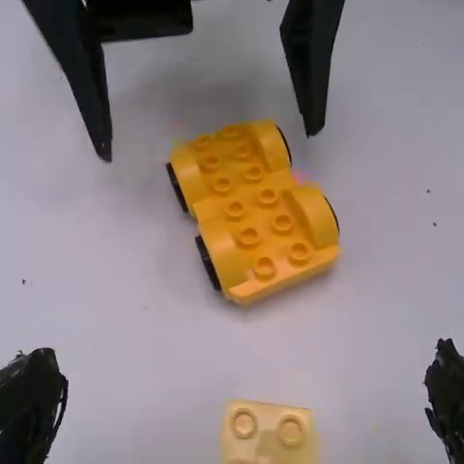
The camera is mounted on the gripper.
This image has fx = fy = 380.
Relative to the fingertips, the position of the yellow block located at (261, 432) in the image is lower.
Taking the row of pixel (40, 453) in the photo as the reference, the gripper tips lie above it.
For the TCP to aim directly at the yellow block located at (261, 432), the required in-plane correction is 1 centimeter to the right and 4 centimeters down.
